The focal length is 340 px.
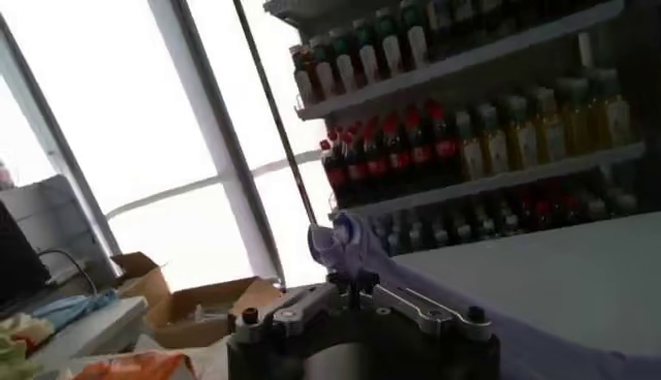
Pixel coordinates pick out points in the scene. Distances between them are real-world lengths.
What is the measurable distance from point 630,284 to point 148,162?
2.357m

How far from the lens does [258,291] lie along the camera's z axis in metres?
2.016

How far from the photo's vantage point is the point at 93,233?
2423 mm

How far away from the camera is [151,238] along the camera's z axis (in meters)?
2.375

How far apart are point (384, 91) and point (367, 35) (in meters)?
0.171

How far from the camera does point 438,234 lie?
43.43 inches

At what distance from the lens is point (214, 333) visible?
1.783 meters

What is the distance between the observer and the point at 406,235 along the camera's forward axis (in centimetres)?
115.8

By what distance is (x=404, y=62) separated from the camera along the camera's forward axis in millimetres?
1013

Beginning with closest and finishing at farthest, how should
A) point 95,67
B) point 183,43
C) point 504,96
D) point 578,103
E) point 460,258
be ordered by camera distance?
point 460,258 → point 578,103 → point 504,96 → point 183,43 → point 95,67

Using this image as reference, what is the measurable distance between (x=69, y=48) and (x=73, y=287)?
1.480m

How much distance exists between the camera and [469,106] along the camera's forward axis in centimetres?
111.5

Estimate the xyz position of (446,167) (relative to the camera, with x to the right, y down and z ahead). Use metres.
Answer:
(0.354, -0.084, 1.038)

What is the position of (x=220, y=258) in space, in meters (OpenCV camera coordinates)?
(-0.737, 0.423, 2.280)

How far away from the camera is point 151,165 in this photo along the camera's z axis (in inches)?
85.26

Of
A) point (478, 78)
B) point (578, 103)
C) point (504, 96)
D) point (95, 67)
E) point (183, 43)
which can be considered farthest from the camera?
point (95, 67)

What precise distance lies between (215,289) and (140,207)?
76.3 centimetres

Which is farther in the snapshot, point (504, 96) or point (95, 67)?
point (95, 67)

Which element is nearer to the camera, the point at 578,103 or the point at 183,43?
the point at 578,103

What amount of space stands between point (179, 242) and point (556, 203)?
2.177 metres

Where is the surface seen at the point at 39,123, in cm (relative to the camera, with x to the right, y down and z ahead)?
(-192.5, -47.6, 223.4)

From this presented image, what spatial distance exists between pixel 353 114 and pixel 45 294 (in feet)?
6.930

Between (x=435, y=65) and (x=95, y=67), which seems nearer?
(x=435, y=65)
